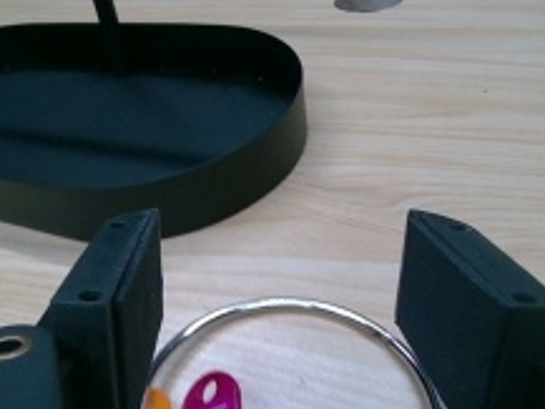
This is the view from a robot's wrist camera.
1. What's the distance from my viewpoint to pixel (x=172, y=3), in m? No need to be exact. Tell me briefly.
Pixel (x=172, y=3) lies at roughly 0.46 meters from the camera.
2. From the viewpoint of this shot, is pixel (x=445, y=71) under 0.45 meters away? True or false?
true
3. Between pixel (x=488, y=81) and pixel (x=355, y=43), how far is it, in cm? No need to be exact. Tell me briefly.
The distance of pixel (x=355, y=43) from pixel (x=488, y=81) is about 9 centimeters.
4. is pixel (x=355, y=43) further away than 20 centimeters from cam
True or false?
true
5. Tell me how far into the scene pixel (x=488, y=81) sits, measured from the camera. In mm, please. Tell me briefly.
The estimated depth of pixel (x=488, y=81) from the camera is 296 millimeters.
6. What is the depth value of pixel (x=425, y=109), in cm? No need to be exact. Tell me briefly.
Pixel (x=425, y=109) lies at roughly 28 centimeters from the camera.
